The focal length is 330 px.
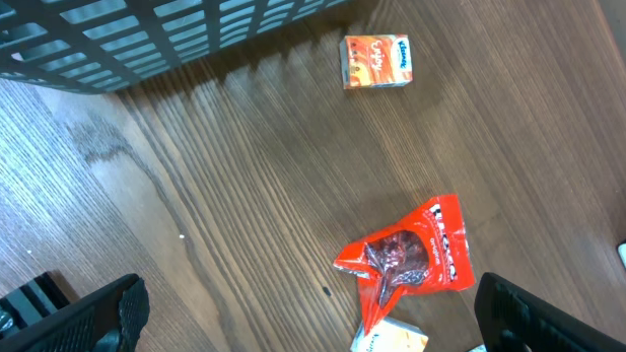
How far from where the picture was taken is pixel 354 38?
346 mm

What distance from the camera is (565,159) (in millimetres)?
440

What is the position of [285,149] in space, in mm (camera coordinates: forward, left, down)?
(358, 30, -29)

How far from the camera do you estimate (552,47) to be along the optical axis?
17.11 inches

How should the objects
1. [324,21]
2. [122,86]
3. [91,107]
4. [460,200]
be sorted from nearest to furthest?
[122,86] < [91,107] < [324,21] < [460,200]

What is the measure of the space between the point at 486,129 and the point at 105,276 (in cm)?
46.1

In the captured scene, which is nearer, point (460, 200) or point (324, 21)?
point (324, 21)

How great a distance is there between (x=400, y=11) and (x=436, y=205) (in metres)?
0.231

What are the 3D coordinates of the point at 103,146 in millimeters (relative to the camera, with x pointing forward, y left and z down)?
(319, 205, -29)

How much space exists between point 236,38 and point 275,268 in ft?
0.767

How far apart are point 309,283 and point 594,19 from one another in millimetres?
520

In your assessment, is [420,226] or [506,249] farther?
[506,249]

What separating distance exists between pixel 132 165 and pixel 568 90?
547 mm

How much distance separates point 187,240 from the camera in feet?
1.105

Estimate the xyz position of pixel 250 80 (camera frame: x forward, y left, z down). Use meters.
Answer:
(0.349, 0.067, -0.101)

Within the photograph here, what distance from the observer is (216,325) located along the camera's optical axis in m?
0.344

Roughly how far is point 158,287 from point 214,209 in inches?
3.77

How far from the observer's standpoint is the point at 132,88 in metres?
0.324

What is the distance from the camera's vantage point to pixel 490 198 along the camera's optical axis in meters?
0.415

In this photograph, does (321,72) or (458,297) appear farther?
(458,297)

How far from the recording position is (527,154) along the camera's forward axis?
1.401 feet

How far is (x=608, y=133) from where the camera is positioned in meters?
0.456

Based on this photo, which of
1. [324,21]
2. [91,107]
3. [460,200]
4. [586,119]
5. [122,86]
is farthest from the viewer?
[586,119]
